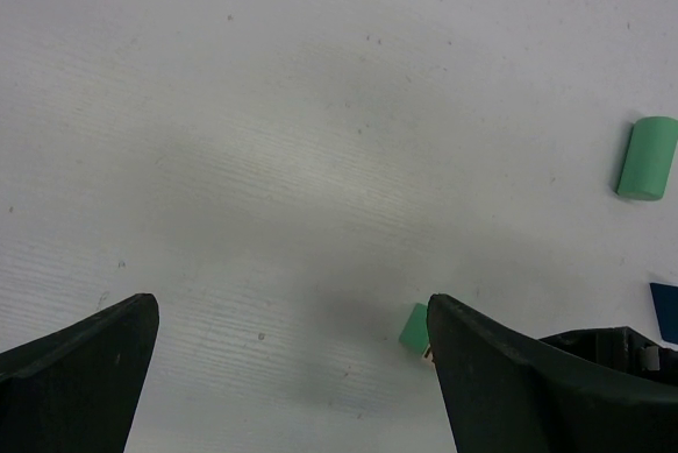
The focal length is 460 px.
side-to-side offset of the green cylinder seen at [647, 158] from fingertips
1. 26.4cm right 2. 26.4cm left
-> 1
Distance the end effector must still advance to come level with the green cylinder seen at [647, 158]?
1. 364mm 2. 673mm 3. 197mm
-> 3
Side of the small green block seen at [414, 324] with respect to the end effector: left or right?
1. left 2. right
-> 2
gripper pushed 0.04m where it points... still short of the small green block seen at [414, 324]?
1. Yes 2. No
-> 1
